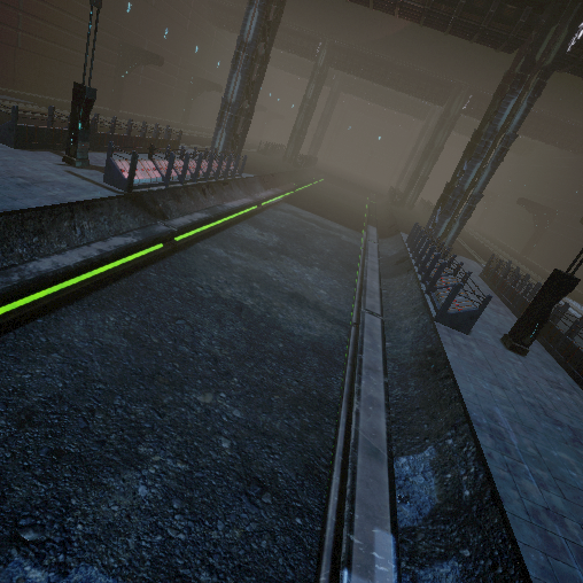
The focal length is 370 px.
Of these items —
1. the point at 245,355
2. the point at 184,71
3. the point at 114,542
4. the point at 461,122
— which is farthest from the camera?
the point at 461,122

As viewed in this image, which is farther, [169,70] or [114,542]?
[169,70]

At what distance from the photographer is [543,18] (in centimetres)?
1857

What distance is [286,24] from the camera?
35.3 meters

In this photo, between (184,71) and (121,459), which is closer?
(121,459)

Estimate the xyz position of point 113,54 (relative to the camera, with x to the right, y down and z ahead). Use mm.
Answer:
(-13634, -18035, 27034)

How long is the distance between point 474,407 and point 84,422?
6.76m

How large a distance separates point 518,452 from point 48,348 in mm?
8086

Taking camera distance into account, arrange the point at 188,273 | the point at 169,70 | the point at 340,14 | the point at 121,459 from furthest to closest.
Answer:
the point at 169,70 → the point at 340,14 → the point at 188,273 → the point at 121,459

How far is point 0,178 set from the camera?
344 inches

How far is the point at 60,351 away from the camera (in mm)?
6007

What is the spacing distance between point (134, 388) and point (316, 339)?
16.2 feet

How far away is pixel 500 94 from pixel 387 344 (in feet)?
56.4

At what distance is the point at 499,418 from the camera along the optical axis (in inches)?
284

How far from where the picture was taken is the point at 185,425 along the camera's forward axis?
567 centimetres

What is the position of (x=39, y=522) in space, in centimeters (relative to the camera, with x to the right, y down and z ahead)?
(-272, 249, 381)

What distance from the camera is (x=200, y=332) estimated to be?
8016 mm

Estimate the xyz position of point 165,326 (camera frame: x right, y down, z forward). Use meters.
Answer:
(-2.72, 0.75, 7.73)

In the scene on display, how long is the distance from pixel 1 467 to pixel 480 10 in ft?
74.4

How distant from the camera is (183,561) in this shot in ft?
13.2

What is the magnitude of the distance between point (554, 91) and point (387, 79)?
13825mm

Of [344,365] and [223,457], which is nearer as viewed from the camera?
[223,457]

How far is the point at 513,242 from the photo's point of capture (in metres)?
43.1
